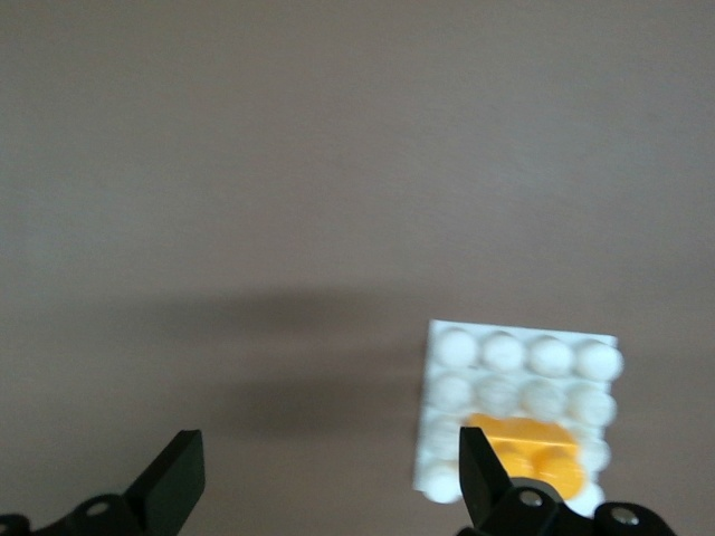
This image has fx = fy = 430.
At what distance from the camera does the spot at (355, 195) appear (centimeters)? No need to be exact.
The depth is 30 cm.

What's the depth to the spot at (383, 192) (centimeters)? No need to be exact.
Depth: 30 cm.

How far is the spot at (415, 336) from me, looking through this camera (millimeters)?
I'd say 310 mm.

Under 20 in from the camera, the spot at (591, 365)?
yes

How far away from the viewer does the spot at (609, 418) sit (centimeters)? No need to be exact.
Around 29 cm.

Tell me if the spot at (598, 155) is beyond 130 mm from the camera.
yes

